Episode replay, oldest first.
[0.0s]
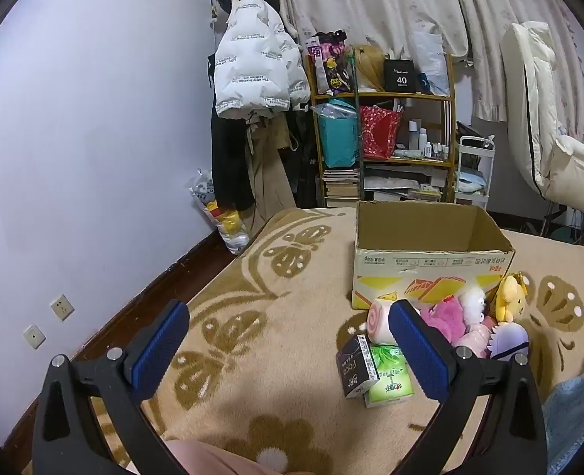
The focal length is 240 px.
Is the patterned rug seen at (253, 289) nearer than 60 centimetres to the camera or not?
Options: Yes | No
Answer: Yes
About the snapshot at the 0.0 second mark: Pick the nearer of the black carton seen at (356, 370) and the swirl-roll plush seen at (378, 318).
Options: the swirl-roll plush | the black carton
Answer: the black carton
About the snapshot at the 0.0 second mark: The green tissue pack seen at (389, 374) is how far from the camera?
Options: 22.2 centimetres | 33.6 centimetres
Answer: 22.2 centimetres
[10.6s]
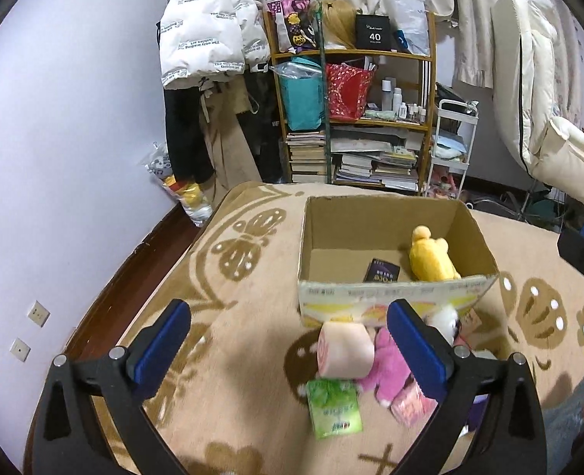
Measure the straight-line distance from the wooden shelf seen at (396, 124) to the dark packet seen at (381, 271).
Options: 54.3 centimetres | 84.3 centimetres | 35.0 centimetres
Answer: 84.3 centimetres
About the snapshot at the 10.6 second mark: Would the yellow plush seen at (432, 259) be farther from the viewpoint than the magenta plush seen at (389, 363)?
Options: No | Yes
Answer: Yes
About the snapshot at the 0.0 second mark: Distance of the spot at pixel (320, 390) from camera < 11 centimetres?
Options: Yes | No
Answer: No
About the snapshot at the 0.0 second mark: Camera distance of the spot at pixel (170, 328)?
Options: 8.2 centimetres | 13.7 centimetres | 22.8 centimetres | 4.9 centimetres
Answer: 8.2 centimetres
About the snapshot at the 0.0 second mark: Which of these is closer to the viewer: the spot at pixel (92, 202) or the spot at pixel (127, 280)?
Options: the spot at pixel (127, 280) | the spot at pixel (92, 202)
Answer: the spot at pixel (92, 202)
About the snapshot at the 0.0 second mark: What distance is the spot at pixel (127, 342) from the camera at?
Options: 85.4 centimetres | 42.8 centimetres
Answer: 85.4 centimetres
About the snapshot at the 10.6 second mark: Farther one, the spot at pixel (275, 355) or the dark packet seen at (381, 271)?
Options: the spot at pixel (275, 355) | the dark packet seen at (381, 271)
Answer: the dark packet seen at (381, 271)
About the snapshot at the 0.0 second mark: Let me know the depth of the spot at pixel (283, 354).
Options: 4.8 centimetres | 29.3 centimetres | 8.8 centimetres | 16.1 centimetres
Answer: 29.3 centimetres
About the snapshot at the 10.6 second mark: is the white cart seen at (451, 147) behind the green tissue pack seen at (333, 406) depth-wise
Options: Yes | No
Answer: Yes
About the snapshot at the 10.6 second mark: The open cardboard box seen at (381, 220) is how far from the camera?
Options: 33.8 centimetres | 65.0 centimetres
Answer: 33.8 centimetres
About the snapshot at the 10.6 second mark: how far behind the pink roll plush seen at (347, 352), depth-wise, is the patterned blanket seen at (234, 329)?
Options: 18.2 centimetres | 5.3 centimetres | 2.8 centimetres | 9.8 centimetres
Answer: 9.8 centimetres
